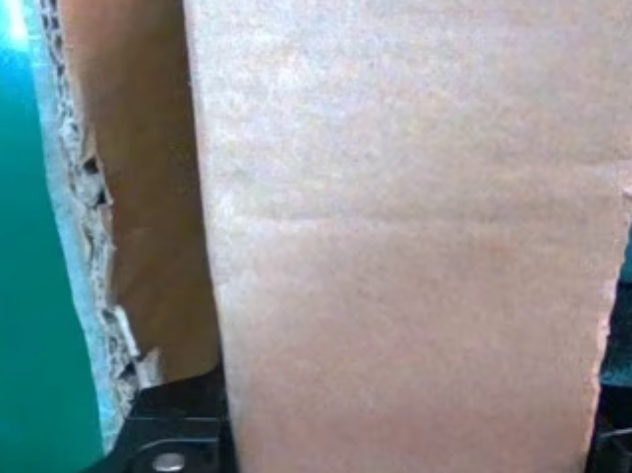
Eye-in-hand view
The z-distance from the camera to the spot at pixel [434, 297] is 5 in.
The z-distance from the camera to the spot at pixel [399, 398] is 5 in.
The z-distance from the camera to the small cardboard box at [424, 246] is 4 in.
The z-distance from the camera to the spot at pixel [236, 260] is 5 in.
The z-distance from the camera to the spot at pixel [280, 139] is 4 in.
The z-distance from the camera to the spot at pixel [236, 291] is 5 in.
